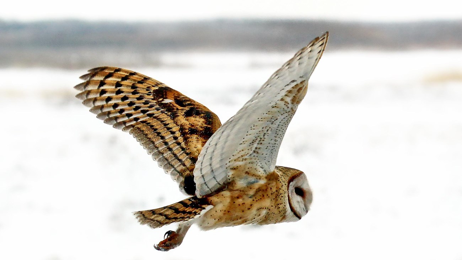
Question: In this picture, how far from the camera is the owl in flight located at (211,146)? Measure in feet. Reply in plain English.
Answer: It's 4.2 feet away.

